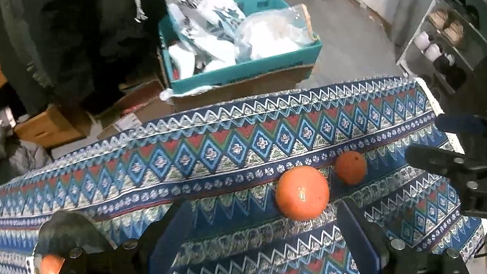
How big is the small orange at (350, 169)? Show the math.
Real size ≈ 4.7 cm
Edges: (350, 150), (350, 185)
Apparent size = 185 - 150 = 35 px
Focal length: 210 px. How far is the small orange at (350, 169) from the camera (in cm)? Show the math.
Distance = focal length * real size / apparent size = 210 * 4.7 / 35 = 28.2 cm
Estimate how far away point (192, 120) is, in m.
0.289
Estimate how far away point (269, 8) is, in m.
0.556
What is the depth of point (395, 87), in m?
0.365
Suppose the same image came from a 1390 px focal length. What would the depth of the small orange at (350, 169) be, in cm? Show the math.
Distance = focal length * real size / apparent size = 1390 * 4.7 / 35 = 186.7 cm
